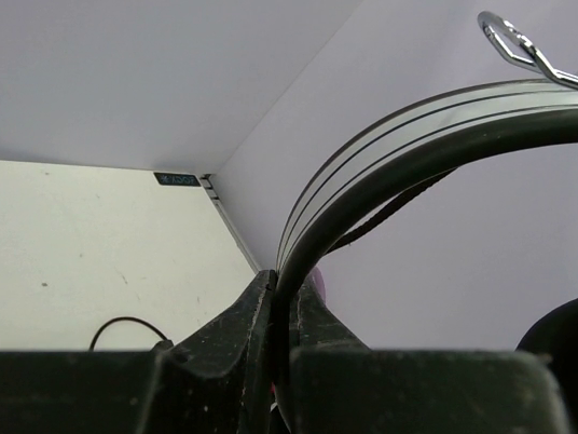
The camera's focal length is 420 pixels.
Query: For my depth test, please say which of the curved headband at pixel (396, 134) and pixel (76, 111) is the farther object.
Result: It would be pixel (76, 111).
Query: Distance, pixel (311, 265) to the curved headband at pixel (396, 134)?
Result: I get 0.040 metres.
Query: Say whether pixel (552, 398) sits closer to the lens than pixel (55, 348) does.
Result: yes
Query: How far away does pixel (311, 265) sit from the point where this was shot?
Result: I'd say 0.112 metres.
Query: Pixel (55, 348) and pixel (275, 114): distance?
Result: Looks like 0.599 metres.
